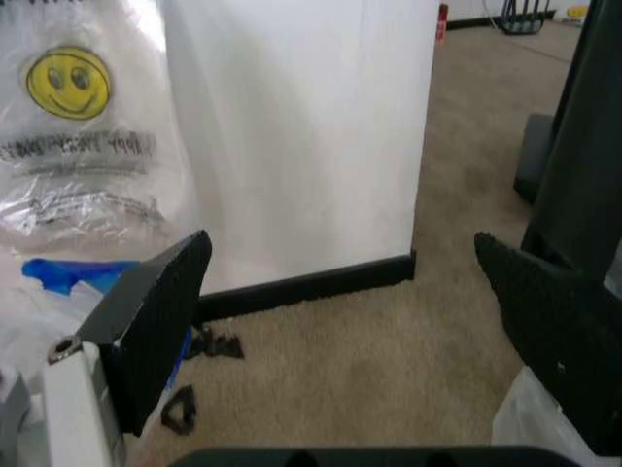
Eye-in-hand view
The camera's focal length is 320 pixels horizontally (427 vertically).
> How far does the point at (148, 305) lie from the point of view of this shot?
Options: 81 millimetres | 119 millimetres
81 millimetres
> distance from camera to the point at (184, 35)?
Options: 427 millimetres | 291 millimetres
427 millimetres
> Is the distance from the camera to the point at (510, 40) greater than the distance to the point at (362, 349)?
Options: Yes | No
Yes
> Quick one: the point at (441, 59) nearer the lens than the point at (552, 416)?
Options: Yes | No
No
